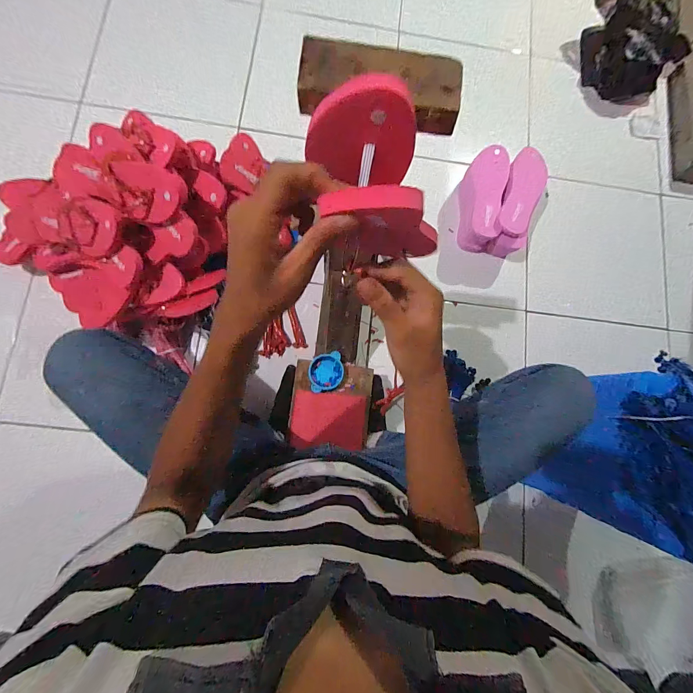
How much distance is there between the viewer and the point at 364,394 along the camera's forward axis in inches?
26.46

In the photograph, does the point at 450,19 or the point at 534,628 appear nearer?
the point at 534,628

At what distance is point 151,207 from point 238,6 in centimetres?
106.7

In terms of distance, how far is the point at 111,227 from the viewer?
22.31 inches

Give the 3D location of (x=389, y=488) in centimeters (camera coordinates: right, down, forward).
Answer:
(6.2, 20.5, 47.3)

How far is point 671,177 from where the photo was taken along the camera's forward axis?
2.998 feet

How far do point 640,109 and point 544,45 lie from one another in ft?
1.117

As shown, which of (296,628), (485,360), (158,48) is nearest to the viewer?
(296,628)

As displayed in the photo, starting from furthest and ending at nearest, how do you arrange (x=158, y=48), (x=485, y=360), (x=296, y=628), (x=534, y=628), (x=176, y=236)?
(x=158, y=48) → (x=485, y=360) → (x=176, y=236) → (x=534, y=628) → (x=296, y=628)

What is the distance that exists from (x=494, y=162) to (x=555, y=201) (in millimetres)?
526

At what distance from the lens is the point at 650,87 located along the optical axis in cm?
90.3

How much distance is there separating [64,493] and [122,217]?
0.439m

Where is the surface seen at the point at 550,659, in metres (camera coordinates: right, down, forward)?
(0.128, 0.196, 0.205)

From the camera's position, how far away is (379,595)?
21.0cm

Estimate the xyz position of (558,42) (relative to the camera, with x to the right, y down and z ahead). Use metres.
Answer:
(0.635, -0.914, 0.980)

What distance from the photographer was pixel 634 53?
0.877 metres

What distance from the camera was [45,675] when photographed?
0.164 m

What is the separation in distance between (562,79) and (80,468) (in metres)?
1.514

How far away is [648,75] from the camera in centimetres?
88.3

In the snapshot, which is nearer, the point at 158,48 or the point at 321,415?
the point at 321,415

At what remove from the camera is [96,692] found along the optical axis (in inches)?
6.32

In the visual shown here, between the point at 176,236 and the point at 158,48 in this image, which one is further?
the point at 158,48

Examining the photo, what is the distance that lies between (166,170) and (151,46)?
33.41 inches
